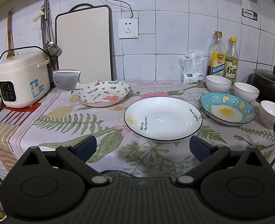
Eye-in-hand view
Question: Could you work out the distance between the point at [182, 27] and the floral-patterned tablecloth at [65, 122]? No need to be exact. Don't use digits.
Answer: sixty-one centimetres

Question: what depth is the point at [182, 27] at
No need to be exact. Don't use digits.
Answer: fifty-six centimetres

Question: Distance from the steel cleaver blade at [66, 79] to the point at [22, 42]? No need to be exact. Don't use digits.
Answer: forty centimetres

